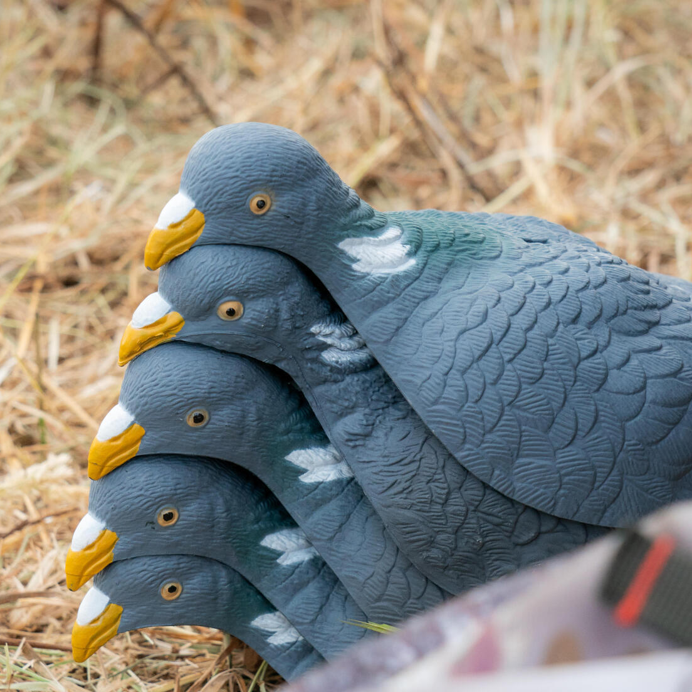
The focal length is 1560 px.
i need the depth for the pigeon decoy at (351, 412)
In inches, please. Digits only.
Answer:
27.8
